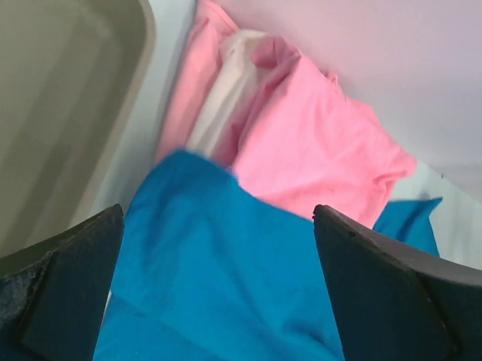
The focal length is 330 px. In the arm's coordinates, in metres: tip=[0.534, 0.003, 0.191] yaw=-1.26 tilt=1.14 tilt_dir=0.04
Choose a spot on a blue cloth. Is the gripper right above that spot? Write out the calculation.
Blue cloth: pixel (219, 286)
Where the gripper would land: (126, 224)
Error right in the picture: about 0.086 m
Error up in the picture: about -0.058 m
Picture right, in the arm's axes = (cos(yaw), sin(yaw)) = (cos(-1.26), sin(-1.26)) = (0.306, -0.952)
Picture up, in the arm's axes = (-sin(yaw), cos(yaw)) = (0.952, 0.306)
Move = error right * picture right + error up * picture up = 0.086 * (0.306, -0.952) + (-0.058) * (0.952, 0.306) = (-0.029, -0.100) m
Goal = tip + move = (0.534, 0.003) + (-0.029, -0.100) = (0.505, -0.097) m
Distance to move = sqrt((-0.029)^2 + (-0.100)^2) = 0.104 m
Lined up (within 0.02 m)? 0.104 >= 0.02, so no
